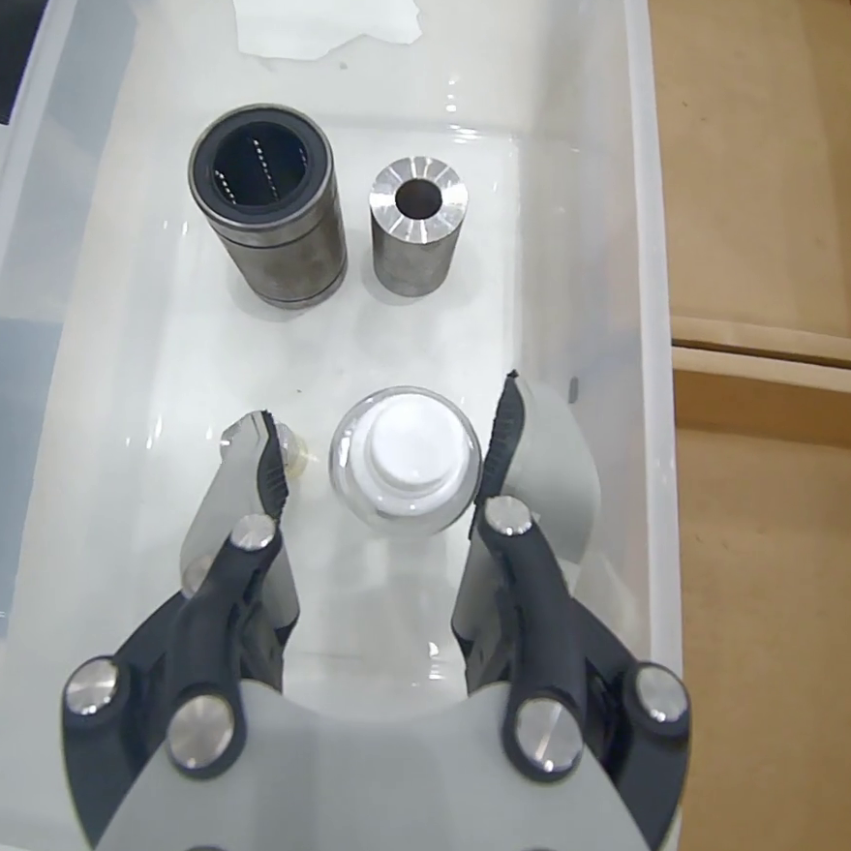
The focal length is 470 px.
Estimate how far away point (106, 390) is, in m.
0.21
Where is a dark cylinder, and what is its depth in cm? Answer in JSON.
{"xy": [269, 212], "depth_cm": 15.8}
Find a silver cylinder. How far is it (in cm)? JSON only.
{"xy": [417, 225], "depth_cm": 17.7}
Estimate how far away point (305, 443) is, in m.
0.21
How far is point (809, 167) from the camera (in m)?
0.24
